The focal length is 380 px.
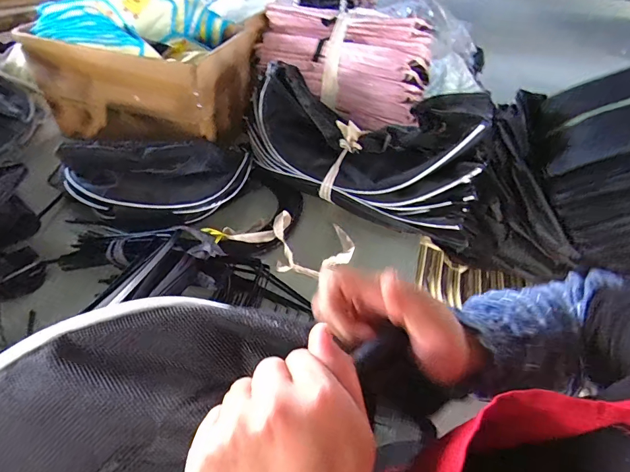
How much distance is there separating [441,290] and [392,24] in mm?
882

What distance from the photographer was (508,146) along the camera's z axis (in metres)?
1.102

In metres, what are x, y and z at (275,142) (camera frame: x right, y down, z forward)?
(-0.100, -0.238, 0.960)

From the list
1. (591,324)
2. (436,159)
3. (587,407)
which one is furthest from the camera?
(436,159)

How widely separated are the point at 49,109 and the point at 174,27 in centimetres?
47.2

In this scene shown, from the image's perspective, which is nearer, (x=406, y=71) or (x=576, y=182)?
(x=576, y=182)

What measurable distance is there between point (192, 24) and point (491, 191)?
3.342 feet

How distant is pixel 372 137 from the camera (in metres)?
0.955

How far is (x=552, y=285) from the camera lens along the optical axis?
0.384m

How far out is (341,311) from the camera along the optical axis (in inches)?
10.01

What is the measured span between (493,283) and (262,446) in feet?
4.462

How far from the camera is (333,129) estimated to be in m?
0.988

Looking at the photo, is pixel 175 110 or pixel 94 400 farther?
pixel 175 110

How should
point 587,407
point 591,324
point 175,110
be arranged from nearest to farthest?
point 587,407
point 591,324
point 175,110

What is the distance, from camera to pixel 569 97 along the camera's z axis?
1.145 metres

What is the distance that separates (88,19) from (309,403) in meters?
1.099

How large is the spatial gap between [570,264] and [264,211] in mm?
898

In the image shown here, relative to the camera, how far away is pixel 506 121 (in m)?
1.100

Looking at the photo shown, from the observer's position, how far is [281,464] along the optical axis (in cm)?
17.4

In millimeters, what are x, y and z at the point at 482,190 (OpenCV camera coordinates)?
(454, -124, 1028)

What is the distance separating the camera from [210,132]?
1.070 metres

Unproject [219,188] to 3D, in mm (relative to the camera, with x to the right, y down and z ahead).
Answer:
(-238, -118, 946)
